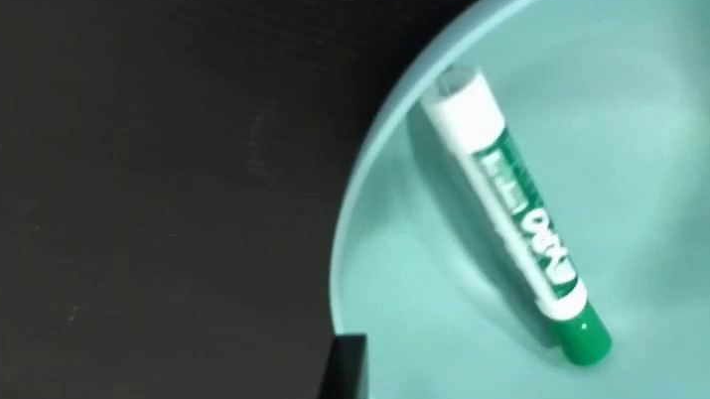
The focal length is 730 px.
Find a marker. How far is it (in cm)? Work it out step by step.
Location: (515, 210)
Edges: (494, 229), (544, 204)
Apparent span = √((544 − 494)² + (229 − 204)²) = 56 px
Physical span ≈ 1.7 cm
Distance = focal length × physical span / apparent span = 730 × 1.7 / 56 = 22.2 cm
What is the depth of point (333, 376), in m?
0.14
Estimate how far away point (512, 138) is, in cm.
23.2
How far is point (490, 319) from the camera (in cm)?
24.4
